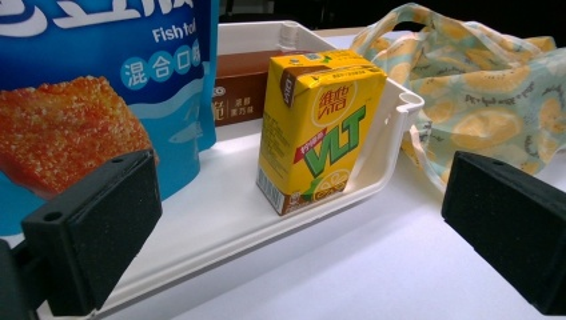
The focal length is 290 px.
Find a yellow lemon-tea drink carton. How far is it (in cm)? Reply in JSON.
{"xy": [325, 84], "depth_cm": 15.8}
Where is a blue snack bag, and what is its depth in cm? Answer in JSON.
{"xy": [108, 62], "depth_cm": 14.4}
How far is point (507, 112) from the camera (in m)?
0.251
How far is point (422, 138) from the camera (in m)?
0.235
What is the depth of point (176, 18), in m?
0.164
